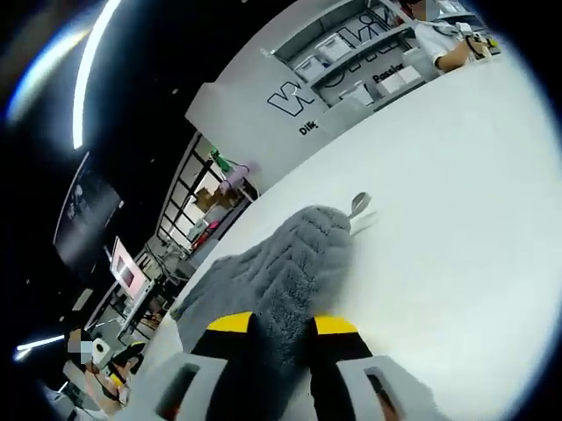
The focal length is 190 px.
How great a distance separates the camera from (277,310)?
4.23 inches

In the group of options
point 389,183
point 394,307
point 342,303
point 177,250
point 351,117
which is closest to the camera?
point 394,307

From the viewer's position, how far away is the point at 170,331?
1.320 ft

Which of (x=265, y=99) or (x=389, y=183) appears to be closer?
(x=389, y=183)

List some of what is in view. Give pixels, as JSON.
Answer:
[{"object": "fluffy towel", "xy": [281, 263]}, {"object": "small white tag", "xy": [360, 210]}]

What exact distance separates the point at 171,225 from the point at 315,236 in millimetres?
6706

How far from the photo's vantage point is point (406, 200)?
15.4 cm

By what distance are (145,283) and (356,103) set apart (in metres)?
1.70

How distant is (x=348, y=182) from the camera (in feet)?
0.97

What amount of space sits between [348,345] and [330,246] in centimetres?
7.2

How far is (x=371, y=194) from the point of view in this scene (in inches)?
8.38

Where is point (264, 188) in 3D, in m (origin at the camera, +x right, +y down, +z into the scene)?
(-0.276, -0.602, 2.883)

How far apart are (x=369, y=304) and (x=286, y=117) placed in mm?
2645

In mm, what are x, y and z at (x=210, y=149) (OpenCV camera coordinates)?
(-1546, -1651, 3527)

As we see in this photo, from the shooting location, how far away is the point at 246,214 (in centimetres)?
100.5

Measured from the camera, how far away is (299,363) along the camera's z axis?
86mm

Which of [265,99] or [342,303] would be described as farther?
[265,99]

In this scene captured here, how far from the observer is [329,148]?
0.70 m
